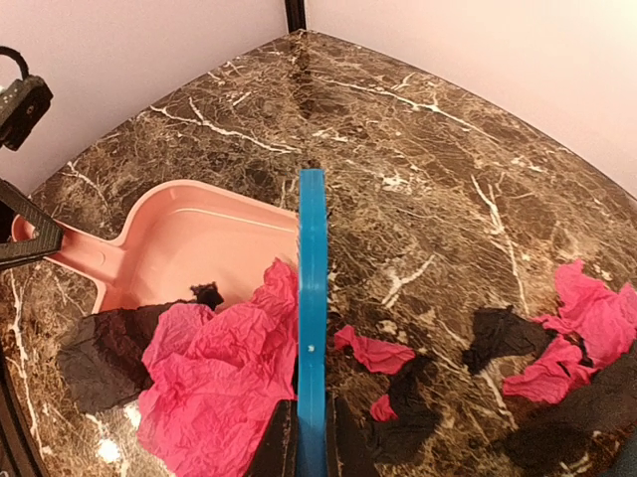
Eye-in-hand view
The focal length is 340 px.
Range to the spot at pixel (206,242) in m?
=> 0.223
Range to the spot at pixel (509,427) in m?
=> 0.209
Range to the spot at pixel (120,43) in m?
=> 0.424
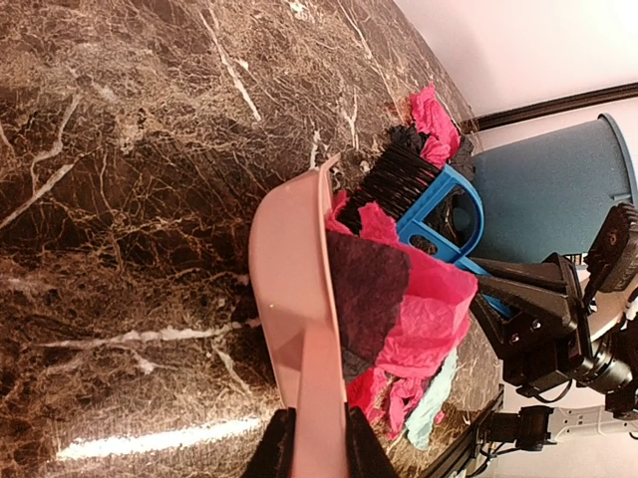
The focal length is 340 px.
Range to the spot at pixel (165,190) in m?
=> 0.155
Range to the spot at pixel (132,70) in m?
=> 0.144
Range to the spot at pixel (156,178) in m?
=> 0.151
